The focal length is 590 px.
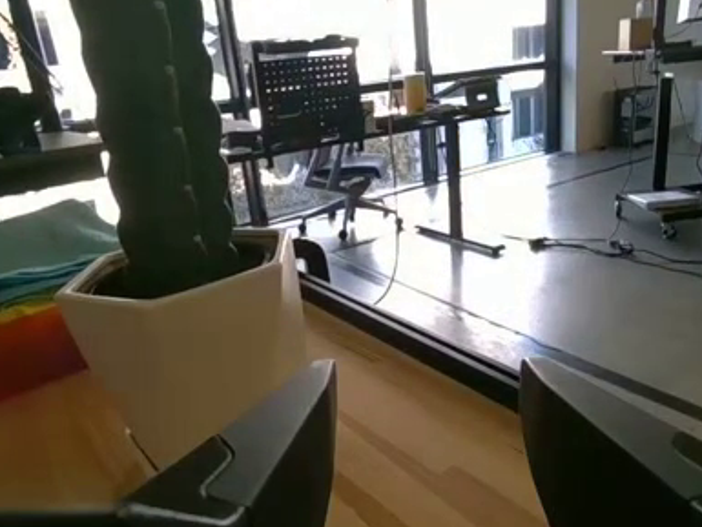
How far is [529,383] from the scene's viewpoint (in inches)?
3.92

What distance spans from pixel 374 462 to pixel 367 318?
19.1 cm

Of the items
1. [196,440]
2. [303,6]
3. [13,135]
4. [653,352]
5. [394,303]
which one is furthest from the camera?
[303,6]

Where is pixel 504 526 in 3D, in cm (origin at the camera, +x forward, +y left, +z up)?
(30.5, -8.1, -13.9)

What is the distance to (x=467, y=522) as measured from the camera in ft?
1.021

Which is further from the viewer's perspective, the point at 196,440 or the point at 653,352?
the point at 653,352

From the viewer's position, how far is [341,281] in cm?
289.1

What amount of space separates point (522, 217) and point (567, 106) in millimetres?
1641

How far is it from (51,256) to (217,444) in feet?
1.857

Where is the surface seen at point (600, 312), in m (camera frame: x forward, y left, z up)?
(2.377, -1.028, -0.203)

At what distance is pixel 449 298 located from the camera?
103.88 inches

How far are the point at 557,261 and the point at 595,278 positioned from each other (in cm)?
26.3

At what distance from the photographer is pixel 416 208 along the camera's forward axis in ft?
12.519

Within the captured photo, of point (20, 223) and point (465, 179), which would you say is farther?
point (465, 179)

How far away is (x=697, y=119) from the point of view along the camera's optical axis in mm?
3634

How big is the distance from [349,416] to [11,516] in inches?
15.64

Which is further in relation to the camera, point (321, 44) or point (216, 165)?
point (321, 44)

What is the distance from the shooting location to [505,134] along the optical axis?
15.465 ft

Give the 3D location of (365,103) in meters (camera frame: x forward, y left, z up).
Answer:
(2.587, -0.067, 0.693)

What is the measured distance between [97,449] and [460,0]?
4.427 metres

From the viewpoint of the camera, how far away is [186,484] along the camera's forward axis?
0.203 ft

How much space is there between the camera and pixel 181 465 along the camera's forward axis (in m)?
0.067

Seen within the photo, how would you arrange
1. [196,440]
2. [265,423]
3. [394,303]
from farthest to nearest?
1. [394,303]
2. [196,440]
3. [265,423]
